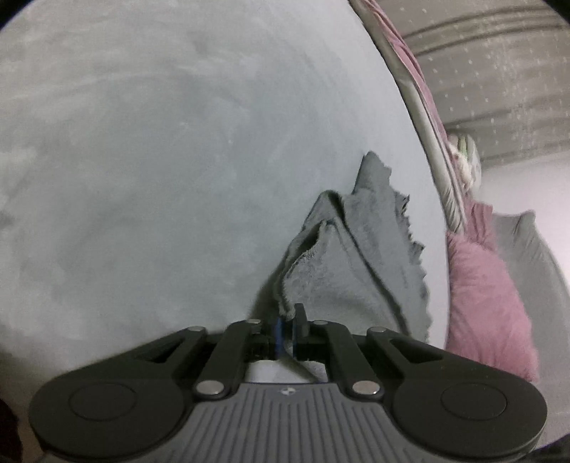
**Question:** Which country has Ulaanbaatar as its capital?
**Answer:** Ulaanbaatar is the capital of Mongolia.

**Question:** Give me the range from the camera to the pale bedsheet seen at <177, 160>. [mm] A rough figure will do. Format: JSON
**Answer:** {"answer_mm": 126}

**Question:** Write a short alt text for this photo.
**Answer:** A black gripper reaches toward a crumpled grey cloth on a pale sheet, with pink and grey fabric off to the right.

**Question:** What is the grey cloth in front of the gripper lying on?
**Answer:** A pale grey sheet, probably on a bed

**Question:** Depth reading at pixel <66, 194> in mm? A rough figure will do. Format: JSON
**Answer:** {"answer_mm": 80}

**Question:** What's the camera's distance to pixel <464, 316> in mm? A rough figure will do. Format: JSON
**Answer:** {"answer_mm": 686}

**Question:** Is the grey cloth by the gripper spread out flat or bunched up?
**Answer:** It is bunched up and crumpled.

